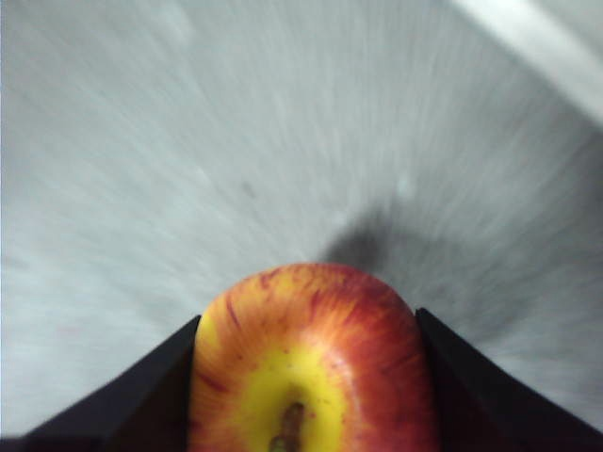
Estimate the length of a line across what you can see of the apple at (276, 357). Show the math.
Actual span ≈ 5.3 cm
Edge pixels: (193, 357), (425, 357)
Span in the image = 425 - 193 = 232 px
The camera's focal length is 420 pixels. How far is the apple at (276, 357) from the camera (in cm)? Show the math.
Depth = focal length * actual span / span in the image = 420 * 5.3 / 232 = 9.6 cm
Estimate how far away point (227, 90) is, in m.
0.191
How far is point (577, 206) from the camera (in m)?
0.171
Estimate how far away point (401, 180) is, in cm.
18.1
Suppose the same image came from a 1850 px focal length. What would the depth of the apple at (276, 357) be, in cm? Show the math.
Depth = focal length * actual span / span in the image = 1850 * 5.3 / 232 = 42.3 cm
